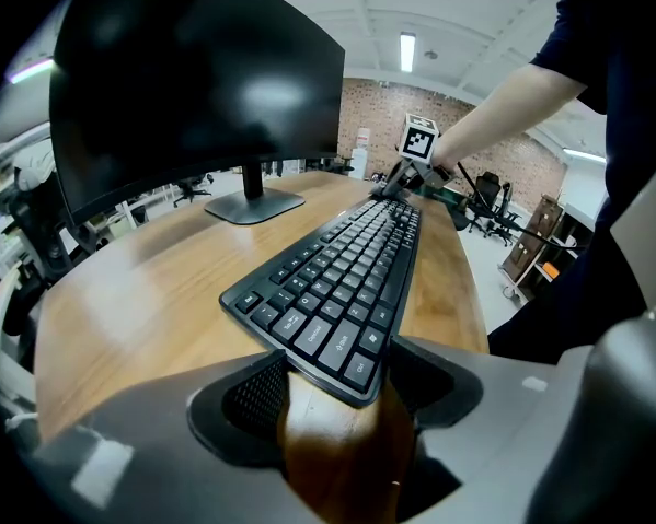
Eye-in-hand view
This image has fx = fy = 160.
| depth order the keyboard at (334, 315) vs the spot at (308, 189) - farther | the spot at (308, 189) |
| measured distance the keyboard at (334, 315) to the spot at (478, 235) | 3789 mm |
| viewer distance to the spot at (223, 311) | 124 mm |
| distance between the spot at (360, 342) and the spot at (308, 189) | 455 mm |
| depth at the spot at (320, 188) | 484 mm |
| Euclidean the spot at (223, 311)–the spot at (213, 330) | 23 mm |
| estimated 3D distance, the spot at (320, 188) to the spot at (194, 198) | 3296 mm |
